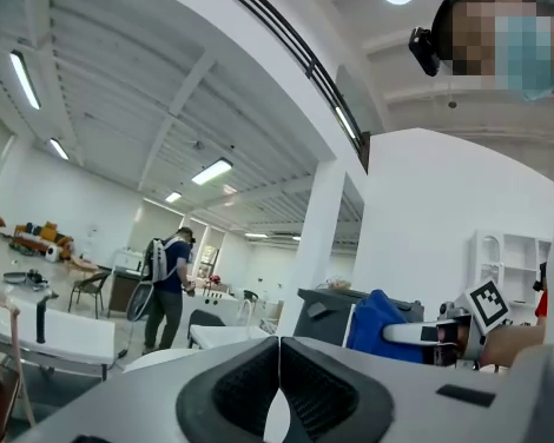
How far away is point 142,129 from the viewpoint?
232.7cm

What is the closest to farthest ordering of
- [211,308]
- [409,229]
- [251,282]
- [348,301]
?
[348,301]
[409,229]
[211,308]
[251,282]

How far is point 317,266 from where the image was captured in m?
1.492

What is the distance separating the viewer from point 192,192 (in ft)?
15.179

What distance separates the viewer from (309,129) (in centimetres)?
156.9

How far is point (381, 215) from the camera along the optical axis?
223.9cm

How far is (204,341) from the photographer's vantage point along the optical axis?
38.77 inches

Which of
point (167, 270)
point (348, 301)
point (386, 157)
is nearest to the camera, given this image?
point (348, 301)

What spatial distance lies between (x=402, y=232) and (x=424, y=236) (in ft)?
0.914

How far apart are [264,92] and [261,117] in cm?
60.0

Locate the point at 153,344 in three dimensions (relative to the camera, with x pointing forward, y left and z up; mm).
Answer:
(1554, 1498, -1418)

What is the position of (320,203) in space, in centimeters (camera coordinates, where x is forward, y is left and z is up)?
(175.1, -42.5, 18.7)

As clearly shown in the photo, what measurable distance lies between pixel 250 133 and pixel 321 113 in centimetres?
92.4

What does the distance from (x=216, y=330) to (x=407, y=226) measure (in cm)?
242.1

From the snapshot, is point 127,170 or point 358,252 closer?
point 358,252

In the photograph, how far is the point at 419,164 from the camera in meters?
2.166

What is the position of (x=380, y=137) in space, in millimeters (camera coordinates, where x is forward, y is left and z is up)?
(2782, -1770, 1519)

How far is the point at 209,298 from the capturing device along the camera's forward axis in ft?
10.583

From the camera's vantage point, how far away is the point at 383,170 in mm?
2488

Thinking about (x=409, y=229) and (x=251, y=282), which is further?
(x=251, y=282)

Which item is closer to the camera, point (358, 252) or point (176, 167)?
point (358, 252)

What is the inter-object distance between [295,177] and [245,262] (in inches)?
136.38

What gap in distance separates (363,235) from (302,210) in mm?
1858
